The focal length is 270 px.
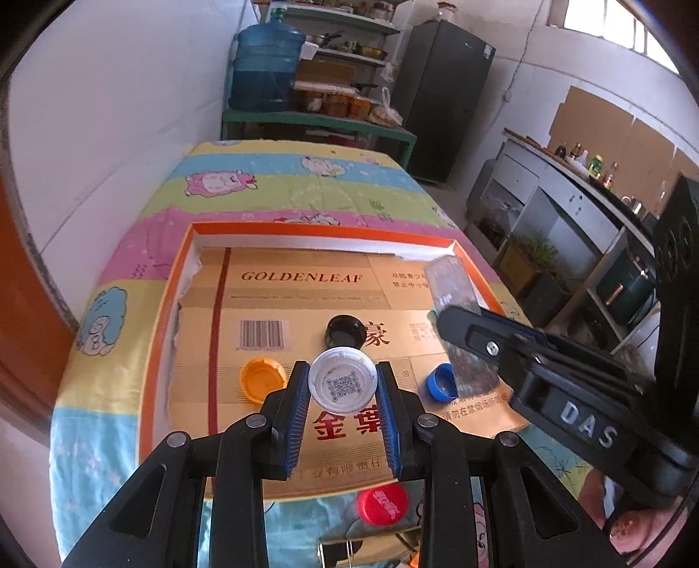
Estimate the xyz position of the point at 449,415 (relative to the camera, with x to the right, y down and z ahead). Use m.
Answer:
(0.081, 0.090, 0.184)

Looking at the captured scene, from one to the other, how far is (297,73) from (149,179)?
2.941 feet

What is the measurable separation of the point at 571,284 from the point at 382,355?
1325 millimetres

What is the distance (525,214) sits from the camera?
1.134m

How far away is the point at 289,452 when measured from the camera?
7.3cm

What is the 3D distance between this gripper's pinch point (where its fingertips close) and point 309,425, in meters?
0.059

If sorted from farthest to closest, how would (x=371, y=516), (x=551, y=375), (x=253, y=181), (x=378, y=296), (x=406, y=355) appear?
(x=253, y=181), (x=378, y=296), (x=406, y=355), (x=371, y=516), (x=551, y=375)

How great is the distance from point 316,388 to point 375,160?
60.8 cm

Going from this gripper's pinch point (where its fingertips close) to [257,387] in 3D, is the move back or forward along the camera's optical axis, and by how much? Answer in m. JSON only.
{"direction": "forward", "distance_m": 0.030}

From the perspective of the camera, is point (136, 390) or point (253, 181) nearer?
point (136, 390)

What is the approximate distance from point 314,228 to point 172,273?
0.469 feet

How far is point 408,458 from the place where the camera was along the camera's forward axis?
6.7cm

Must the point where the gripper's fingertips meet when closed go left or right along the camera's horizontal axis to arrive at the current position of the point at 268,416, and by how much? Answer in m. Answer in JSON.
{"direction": "left", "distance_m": 0.025}

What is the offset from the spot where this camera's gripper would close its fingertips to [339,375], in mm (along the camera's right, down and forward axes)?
(-2, -1, -12)

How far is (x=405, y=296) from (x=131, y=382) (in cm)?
25.1

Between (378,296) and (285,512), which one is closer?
(285,512)

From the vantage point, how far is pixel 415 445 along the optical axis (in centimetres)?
7.3

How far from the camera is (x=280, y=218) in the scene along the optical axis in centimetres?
31.4

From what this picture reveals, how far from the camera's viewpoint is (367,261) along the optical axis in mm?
289

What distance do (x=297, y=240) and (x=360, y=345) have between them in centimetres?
13.1

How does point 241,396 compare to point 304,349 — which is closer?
point 241,396

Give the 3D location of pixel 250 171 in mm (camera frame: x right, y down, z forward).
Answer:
(-161, -221, 407)

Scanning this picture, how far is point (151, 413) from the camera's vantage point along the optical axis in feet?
0.385

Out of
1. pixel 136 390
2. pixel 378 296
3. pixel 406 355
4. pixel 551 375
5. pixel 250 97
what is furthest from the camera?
pixel 250 97

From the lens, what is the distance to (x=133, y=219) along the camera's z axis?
0.879ft

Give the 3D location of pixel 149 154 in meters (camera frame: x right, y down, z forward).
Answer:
(-0.291, -0.217, 0.280)

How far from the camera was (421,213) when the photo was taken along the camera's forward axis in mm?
422
